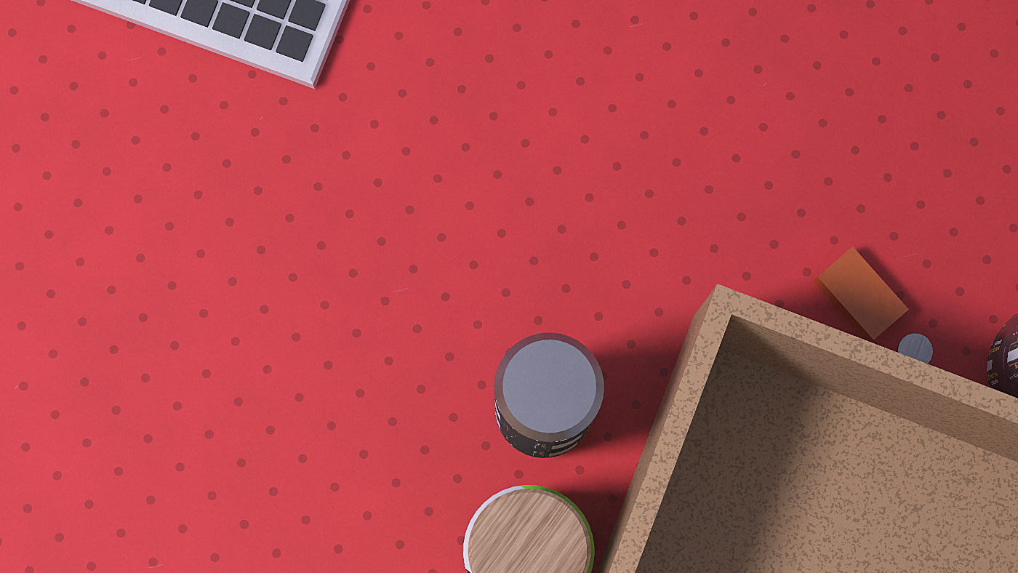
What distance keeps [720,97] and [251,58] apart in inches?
10.41

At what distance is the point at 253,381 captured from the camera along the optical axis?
1.055 m

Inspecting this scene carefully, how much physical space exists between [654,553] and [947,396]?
19.3cm

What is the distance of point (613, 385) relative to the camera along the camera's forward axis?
1055 mm

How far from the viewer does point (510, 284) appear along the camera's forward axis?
1.064 meters

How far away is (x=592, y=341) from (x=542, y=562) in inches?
6.33

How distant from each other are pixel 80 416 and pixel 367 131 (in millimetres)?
223

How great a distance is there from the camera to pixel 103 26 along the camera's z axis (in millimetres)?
1085

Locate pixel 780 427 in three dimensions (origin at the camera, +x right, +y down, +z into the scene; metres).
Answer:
(0.149, 0.077, 1.049)

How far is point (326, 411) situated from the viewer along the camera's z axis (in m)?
1.053

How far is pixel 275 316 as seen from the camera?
1060 millimetres

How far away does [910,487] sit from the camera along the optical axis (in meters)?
1.044

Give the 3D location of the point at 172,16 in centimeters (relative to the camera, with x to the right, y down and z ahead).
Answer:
(-18.8, -15.1, 107.2)

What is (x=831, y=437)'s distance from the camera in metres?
1.048

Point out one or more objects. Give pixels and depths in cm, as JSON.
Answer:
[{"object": "block", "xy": [860, 294], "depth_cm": 104.8}, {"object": "coin", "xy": [916, 347], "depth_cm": 105.7}]
